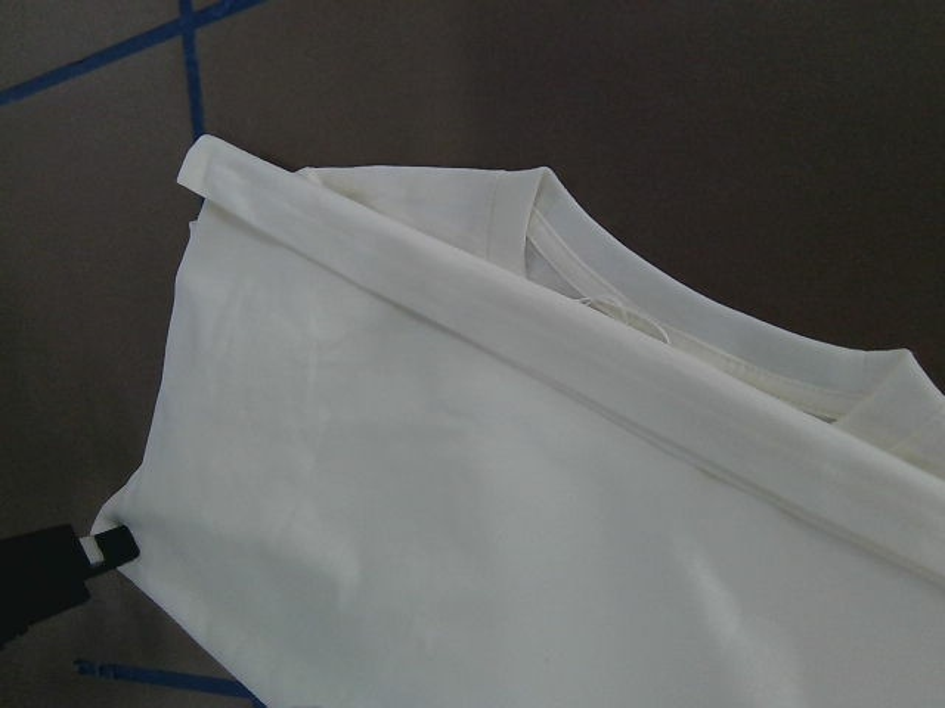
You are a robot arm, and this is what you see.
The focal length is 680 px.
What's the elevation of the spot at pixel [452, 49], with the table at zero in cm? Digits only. 0.0
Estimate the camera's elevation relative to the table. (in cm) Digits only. 30.6
